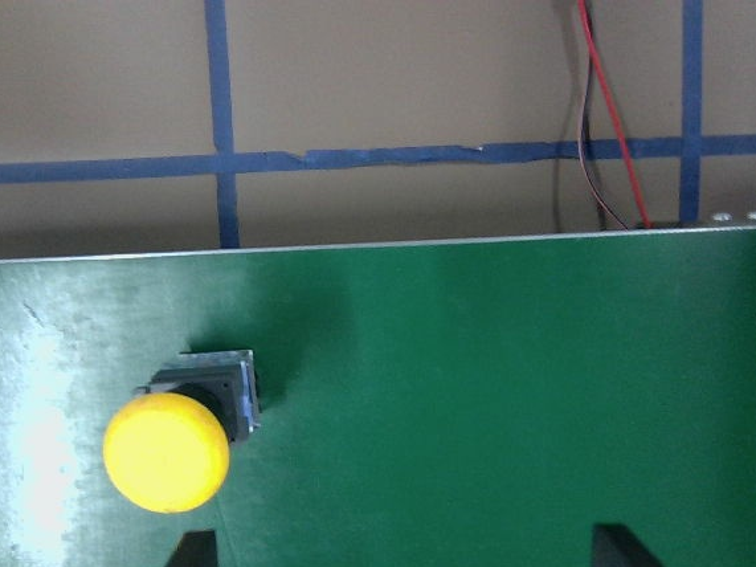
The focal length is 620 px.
1.7 cm of clearance, enough for the yellow button?
No
